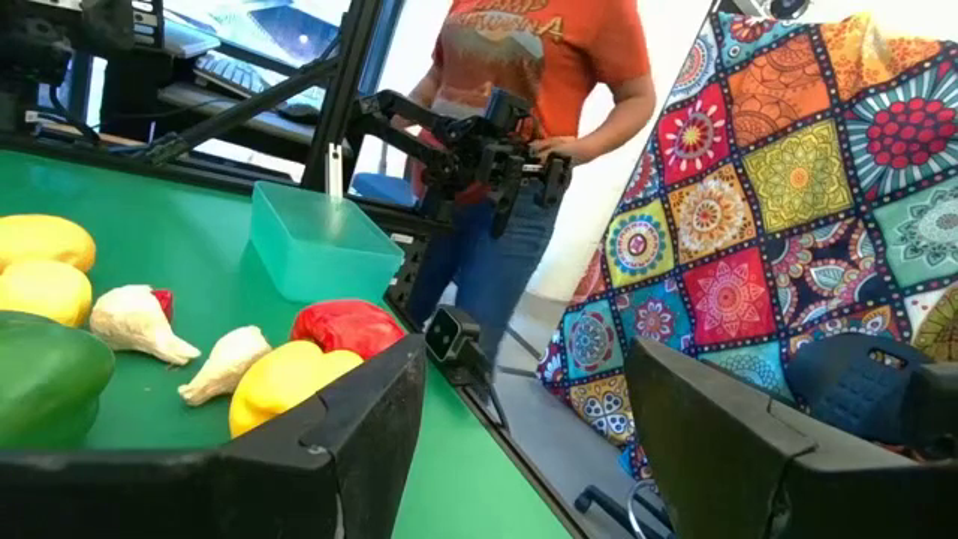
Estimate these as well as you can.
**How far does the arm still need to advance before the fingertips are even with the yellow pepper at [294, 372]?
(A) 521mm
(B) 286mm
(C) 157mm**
C

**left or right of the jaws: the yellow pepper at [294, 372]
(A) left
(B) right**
A

